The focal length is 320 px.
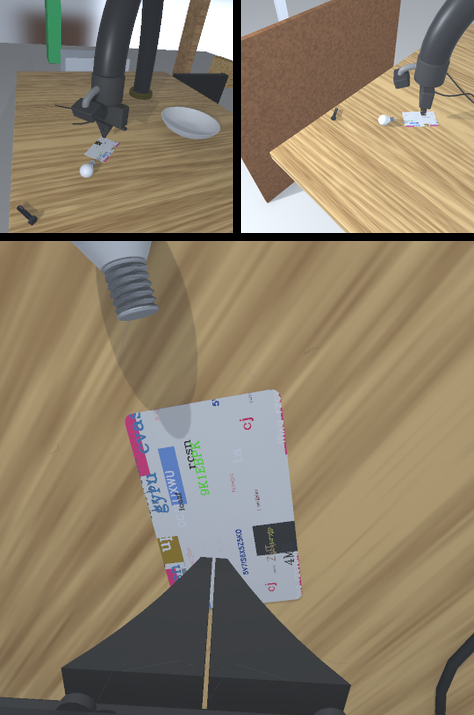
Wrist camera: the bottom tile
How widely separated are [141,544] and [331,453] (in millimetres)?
81

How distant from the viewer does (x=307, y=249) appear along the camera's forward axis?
0.094 meters

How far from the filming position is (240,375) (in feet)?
0.348

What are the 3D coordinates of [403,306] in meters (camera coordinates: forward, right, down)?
(0.099, 0.050, -0.051)

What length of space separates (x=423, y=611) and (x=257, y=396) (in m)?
0.113

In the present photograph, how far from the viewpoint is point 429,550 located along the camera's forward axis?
0.422ft

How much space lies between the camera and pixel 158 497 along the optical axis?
4.75 inches

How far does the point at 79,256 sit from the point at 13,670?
183 millimetres

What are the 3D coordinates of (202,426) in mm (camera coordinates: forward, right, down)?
(111, -12, -18)

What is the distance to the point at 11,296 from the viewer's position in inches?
3.85

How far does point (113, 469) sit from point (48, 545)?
0.046 metres

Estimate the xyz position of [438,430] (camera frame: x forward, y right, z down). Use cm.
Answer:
(11.2, 6.7, -1.6)

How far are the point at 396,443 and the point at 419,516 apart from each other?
0.031 metres

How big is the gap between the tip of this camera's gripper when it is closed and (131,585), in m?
0.062

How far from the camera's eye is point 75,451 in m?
0.115

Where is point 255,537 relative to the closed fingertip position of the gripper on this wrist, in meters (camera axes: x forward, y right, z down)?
(0.034, 0.014, -0.001)

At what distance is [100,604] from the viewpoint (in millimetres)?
140

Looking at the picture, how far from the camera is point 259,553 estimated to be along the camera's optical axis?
12.9 cm

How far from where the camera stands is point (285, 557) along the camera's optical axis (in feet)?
0.424

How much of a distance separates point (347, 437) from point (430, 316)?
42 millimetres
